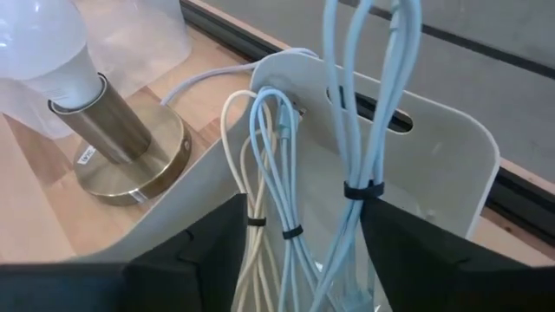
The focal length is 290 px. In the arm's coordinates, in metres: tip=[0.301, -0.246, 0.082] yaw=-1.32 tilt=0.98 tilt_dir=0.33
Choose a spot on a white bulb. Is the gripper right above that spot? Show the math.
White bulb: at (45, 57)
Spot straight below the gripper: (310, 255)
Gap right in the image ≈ -0.128 m
Gap up in the image ≈ 0.079 m
Image right, in the arm's axes = (cos(yaw), sin(yaw)) = (cos(-1.32), sin(-1.32)) = (0.248, -0.969)
Image up, in the arm's axes = (-sin(yaw), cos(yaw)) = (0.969, 0.248)
Move = gap right × image right + gap up × image up = -0.128 × (0.248, -0.969) + 0.079 × (0.969, 0.248) = (0.045, 0.144) m
New position = tip + move = (0.301, -0.246) + (0.045, 0.144) = (0.346, -0.102) m
Length of the move = √(0.045² + 0.144²) = 0.151 m
Lined up (within 0.02 m)? 0.151 ≥ 0.02, so no
